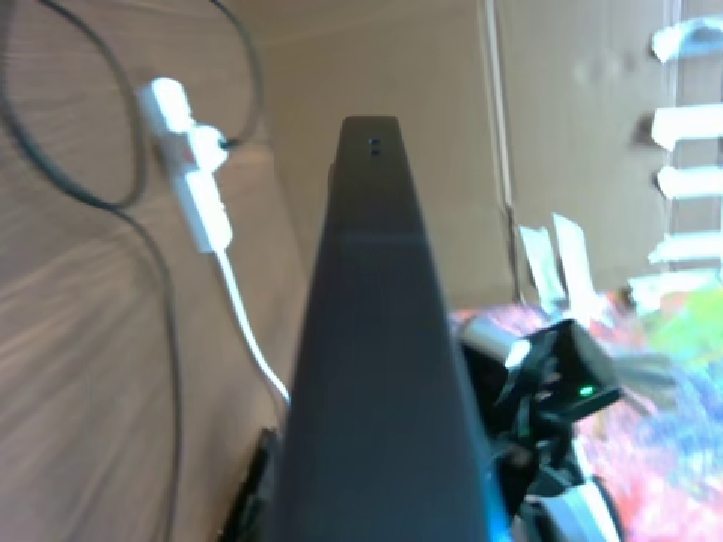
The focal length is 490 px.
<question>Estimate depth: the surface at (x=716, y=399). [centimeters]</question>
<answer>110.8 centimeters</answer>
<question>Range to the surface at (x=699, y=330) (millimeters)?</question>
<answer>1040 millimeters</answer>
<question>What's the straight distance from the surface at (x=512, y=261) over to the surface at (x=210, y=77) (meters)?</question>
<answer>0.666 meters</answer>
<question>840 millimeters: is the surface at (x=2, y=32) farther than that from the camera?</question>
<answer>No</answer>
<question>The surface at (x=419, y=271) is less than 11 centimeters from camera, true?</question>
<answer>Yes</answer>
